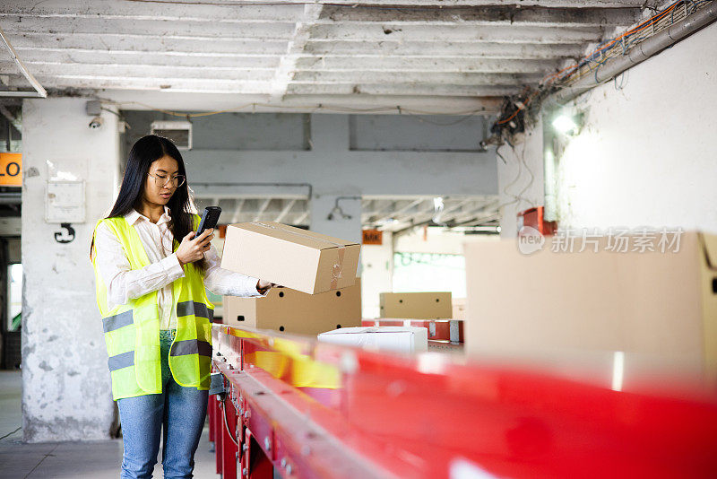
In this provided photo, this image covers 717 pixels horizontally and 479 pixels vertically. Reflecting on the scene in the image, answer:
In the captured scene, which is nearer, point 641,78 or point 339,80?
point 641,78

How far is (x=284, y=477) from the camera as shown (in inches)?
57.1

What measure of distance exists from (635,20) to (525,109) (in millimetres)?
1491

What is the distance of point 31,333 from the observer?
17.8ft

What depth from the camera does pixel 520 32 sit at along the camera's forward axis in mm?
4516

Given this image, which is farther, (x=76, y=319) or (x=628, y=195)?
(x=76, y=319)

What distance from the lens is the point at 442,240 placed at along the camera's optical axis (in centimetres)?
1942

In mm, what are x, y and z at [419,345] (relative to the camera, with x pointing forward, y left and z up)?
(2043, -190, -329)

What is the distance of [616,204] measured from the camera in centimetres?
457

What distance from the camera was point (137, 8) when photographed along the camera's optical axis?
396 cm

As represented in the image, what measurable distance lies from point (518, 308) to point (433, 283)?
61.9ft

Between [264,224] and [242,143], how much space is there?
4.98 metres

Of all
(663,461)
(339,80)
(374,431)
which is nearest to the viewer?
(663,461)

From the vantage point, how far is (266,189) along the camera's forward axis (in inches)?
271

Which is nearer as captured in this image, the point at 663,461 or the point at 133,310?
the point at 663,461

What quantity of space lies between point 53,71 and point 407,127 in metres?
3.53

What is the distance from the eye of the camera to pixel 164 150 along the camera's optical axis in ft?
7.30

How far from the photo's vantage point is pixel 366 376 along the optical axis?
1.21 meters

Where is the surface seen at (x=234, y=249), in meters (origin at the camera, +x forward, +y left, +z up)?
(2.01, 0.38, -0.03)

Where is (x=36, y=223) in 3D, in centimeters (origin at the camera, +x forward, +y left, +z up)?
(550, 269, 13)

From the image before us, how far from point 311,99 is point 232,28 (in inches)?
66.9

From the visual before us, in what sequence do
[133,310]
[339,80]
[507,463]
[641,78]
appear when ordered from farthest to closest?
1. [339,80]
2. [641,78]
3. [133,310]
4. [507,463]

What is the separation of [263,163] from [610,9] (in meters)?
3.77
